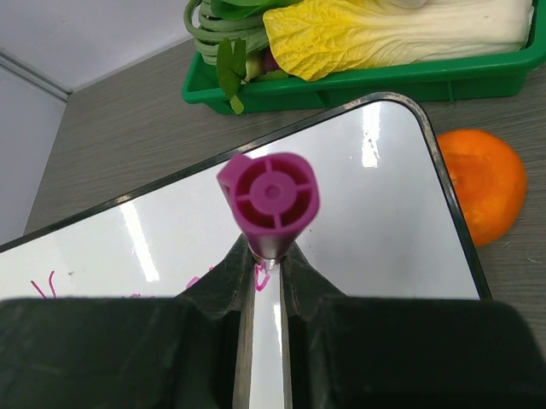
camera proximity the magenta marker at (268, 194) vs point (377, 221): magenta marker at (268, 194)
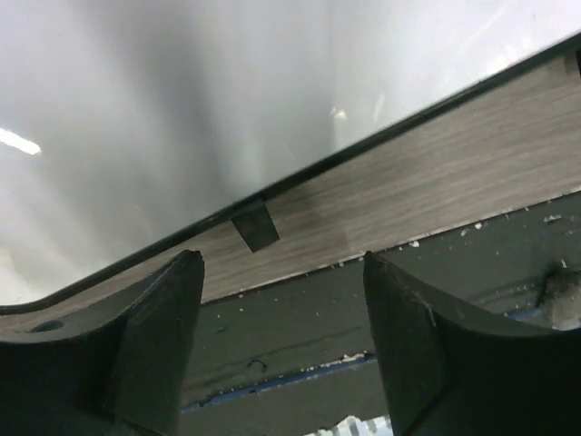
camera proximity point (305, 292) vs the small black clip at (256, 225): small black clip at (256, 225)
